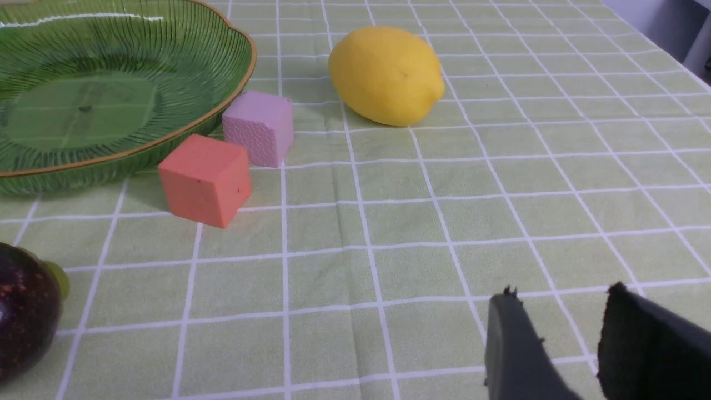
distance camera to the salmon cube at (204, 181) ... 27.5 centimetres
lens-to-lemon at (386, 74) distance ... 34.6 centimetres
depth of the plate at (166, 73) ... 41.9 centimetres
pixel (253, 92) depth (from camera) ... 34.4 centimetres
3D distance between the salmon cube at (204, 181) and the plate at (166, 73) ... 18.9 centimetres
